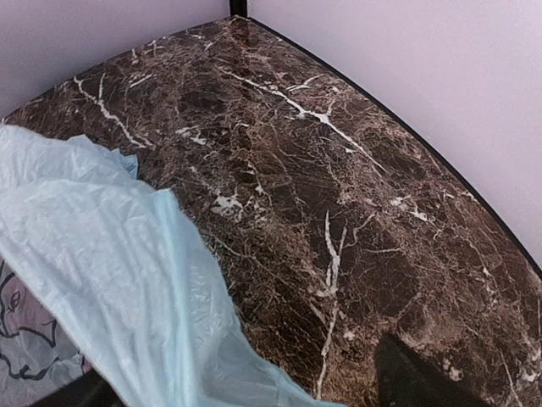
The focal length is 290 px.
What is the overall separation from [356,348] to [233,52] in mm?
434

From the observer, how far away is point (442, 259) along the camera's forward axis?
241 mm

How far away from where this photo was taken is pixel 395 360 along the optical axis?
7.7 cm

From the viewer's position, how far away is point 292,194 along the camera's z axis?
278 mm

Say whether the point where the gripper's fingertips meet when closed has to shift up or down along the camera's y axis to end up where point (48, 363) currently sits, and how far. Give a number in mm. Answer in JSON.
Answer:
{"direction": "down", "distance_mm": 87}

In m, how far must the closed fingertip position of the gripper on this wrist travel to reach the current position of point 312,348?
0.13

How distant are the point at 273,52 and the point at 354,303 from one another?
15.22 inches

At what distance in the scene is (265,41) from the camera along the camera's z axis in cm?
44.4

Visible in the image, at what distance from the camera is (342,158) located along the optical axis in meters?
0.30

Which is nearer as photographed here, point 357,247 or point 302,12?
point 357,247

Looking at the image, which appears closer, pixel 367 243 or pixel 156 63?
pixel 367 243

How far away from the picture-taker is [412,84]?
318 mm

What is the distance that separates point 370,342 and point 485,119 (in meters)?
0.27

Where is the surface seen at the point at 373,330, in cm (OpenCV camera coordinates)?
(8.9, 10.2, 20.9)

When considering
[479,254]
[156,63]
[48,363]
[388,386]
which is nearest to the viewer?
[388,386]

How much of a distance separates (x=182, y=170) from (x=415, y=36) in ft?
1.03

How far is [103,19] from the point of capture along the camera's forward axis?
1.354 ft

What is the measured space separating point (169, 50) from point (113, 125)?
0.19 m

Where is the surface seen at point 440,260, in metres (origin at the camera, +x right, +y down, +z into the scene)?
(0.170, 0.054, 0.239)

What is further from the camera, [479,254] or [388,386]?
[479,254]

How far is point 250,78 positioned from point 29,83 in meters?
0.44

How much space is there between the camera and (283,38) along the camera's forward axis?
18.18 inches

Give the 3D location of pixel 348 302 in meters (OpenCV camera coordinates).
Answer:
(0.070, 0.081, 0.222)

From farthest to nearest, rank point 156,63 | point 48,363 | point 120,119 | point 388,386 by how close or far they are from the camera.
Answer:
point 156,63, point 120,119, point 48,363, point 388,386

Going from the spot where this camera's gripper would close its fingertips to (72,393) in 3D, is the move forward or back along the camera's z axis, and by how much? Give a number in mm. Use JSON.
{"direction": "back", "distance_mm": 43}

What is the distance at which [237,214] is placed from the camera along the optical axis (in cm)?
26.6

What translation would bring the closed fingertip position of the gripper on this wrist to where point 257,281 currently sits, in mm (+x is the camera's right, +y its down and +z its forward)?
(-5, 12, 139)
